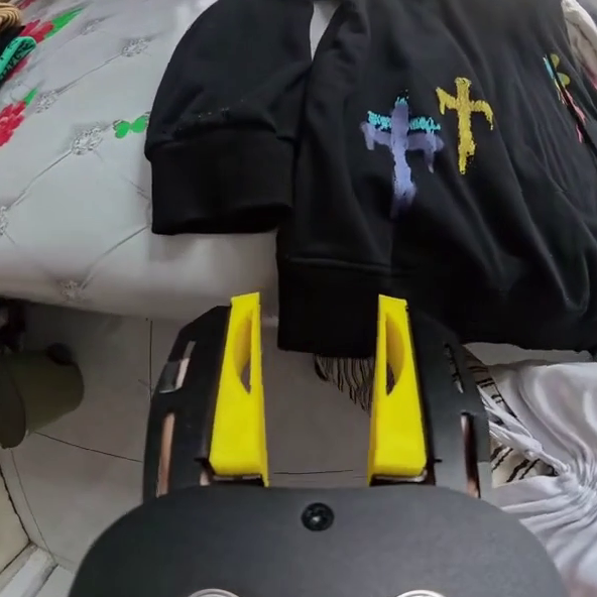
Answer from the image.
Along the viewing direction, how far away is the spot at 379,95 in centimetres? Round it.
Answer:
24 centimeters
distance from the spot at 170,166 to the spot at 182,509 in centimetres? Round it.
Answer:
23 centimeters
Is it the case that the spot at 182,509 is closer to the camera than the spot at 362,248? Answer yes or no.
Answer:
yes
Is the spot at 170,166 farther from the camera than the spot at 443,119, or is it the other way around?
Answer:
the spot at 443,119
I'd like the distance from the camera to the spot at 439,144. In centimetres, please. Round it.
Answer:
24 centimeters
